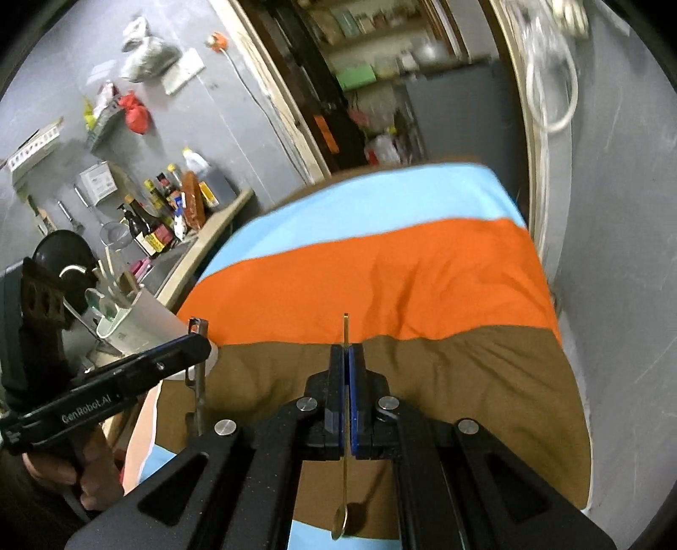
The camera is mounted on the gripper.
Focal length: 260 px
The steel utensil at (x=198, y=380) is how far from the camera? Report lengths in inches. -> 5.6
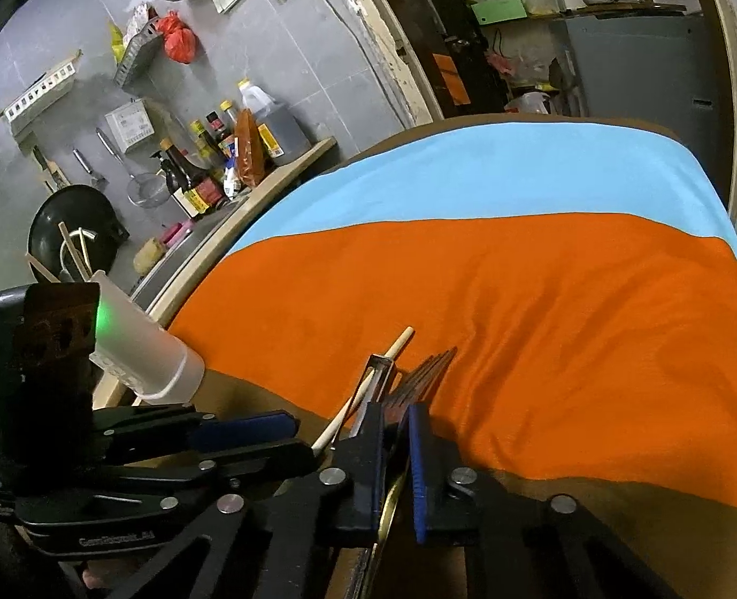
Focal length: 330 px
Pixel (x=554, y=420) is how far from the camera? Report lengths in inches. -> 4.2
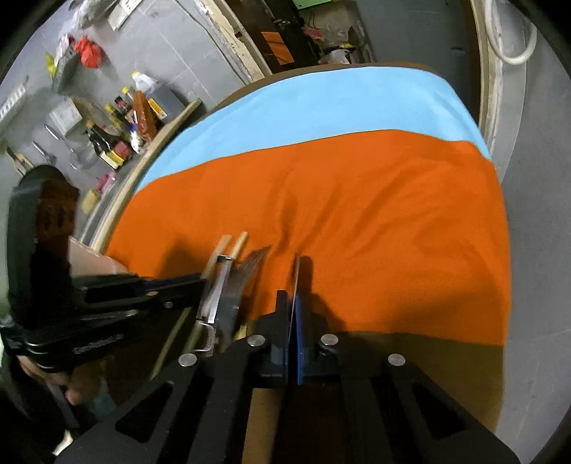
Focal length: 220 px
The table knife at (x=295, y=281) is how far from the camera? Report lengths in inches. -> 4.9
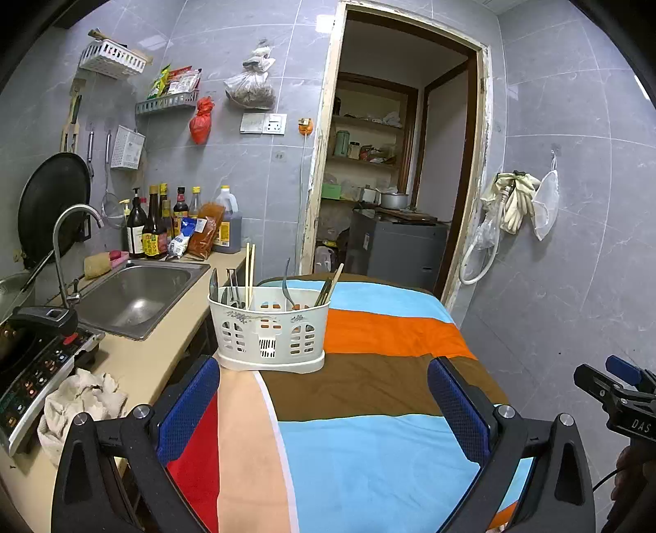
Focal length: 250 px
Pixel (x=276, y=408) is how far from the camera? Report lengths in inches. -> 12.8
